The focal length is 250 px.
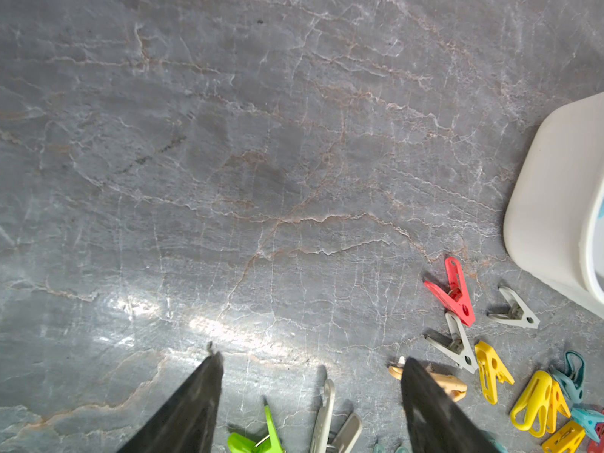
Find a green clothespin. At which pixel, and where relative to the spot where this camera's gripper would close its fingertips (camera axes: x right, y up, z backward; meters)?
[272, 438], offset (-0.022, -0.080, -0.071)

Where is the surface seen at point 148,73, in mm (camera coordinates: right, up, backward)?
(-77, 72, -129)

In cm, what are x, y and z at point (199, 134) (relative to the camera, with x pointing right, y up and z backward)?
(-5.6, 4.7, -13.9)

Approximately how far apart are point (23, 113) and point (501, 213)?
31.7 cm

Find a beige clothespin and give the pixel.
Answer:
(447,384)

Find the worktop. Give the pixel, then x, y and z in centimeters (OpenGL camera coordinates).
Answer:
[214,157], at (-4.8, 3.6, -14.2)

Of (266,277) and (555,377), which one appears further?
(555,377)

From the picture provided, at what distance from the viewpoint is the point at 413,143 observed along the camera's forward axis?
0.594 feet

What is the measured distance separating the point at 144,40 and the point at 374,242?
0.561 ft

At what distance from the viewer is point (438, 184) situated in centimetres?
19.2

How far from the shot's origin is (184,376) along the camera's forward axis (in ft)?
0.493

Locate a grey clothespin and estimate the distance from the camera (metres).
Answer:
(326,416), 0.171 metres

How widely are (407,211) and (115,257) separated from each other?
7.22 inches

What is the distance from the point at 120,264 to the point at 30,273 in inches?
1.43

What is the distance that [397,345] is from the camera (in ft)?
0.645

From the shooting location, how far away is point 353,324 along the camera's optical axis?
0.182 m

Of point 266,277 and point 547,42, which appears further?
point 547,42

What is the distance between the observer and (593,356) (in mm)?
288

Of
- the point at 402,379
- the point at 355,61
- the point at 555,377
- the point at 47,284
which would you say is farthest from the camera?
the point at 555,377

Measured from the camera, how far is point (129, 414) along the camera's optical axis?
14.3cm

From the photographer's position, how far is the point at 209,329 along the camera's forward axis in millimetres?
152
